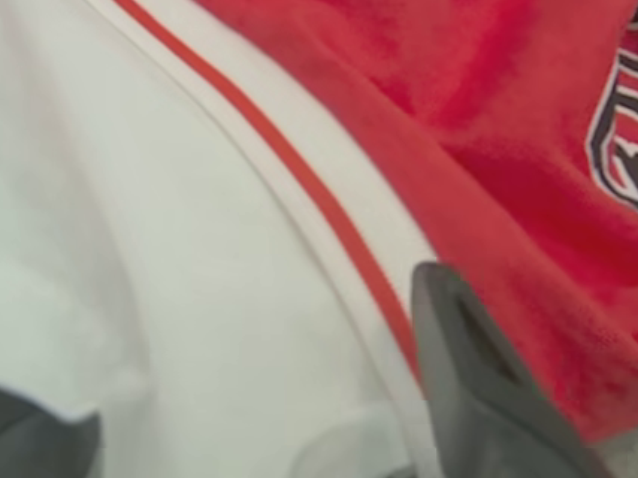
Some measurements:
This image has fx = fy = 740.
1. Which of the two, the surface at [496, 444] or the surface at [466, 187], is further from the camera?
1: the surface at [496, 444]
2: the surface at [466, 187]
2
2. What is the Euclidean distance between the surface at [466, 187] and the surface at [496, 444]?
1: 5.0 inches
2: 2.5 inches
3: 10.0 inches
2
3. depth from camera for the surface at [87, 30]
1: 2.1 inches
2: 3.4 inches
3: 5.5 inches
3
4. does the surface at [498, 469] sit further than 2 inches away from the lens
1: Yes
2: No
1
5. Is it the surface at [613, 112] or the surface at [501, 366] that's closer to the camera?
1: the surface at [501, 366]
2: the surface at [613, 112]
1
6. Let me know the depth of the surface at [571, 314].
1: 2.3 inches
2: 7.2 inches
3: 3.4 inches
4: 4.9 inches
4
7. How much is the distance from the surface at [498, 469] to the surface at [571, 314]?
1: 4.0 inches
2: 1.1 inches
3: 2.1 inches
3
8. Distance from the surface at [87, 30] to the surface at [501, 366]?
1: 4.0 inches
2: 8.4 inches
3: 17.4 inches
1
